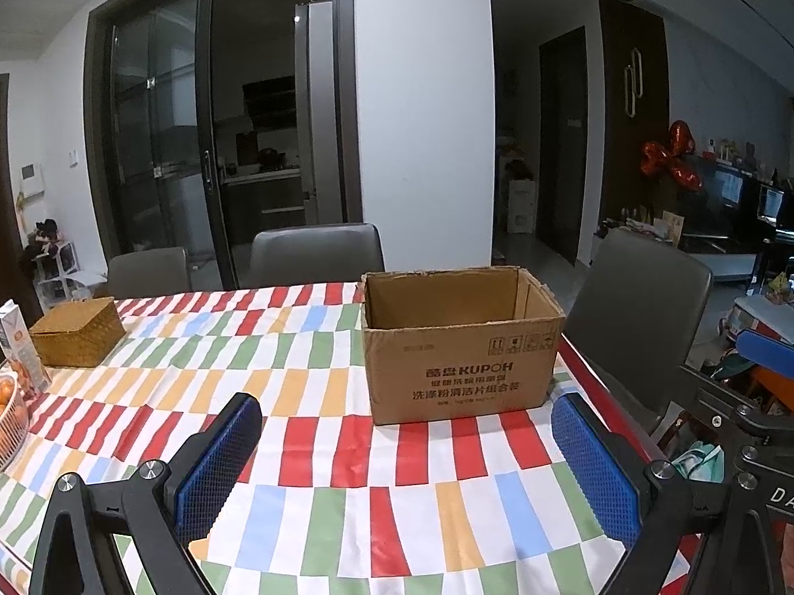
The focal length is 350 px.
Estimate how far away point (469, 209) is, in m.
1.556
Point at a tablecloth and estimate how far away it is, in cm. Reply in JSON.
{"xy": [354, 525], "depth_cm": 30.1}
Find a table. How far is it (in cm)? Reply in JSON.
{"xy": [319, 485], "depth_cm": 34.6}
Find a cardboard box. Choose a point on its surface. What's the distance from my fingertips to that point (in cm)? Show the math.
Where the fingertips would meet: pixel (405, 387), depth ≈ 13.1 cm
Cardboard box: pixel (457, 347), depth ≈ 37.9 cm
Ahead = object depth − fingertip depth = 37.9 − 13.1 = 24.8 cm
Right of the fingertips ≈ 5.6 cm
Down from the fingertips ≈ 2.2 cm
Total distance = √(ahead² + right² + down²) = √(24.8² + 5.6² + 2.2²) = 25.5 cm
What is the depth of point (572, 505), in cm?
30.0
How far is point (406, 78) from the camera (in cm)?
127.3
